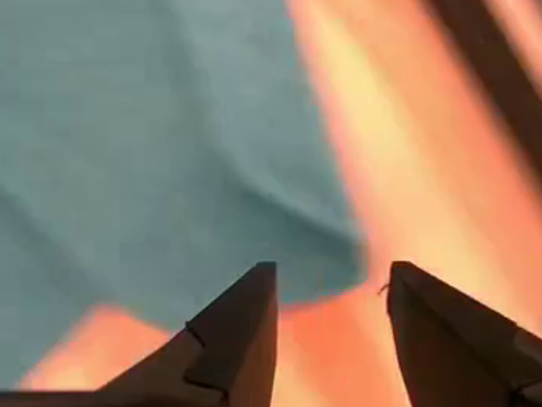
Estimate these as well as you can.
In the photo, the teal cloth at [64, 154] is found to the left of the gripper.
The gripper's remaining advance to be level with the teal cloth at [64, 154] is 12.3 cm.
